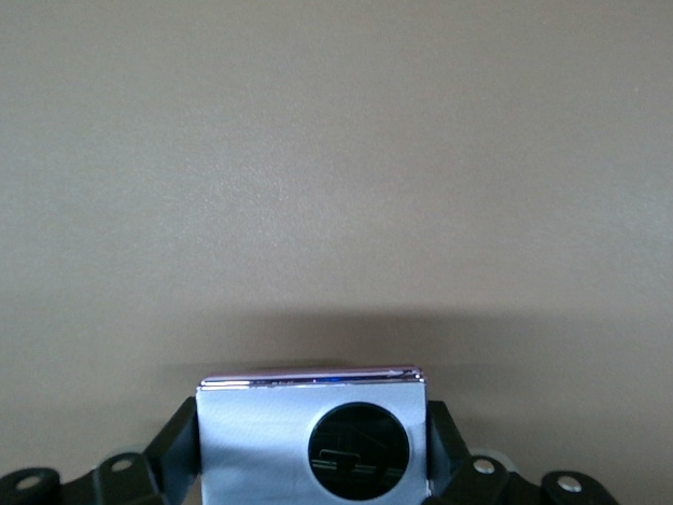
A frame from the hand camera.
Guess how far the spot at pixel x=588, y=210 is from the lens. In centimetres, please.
Maybe 17.2 centimetres.
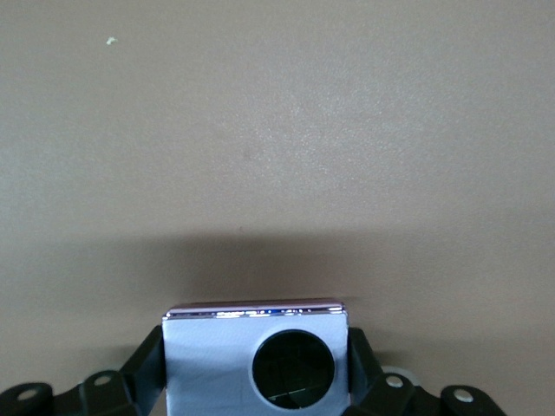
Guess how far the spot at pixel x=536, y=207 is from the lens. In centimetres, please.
Maybe 14.1 centimetres.
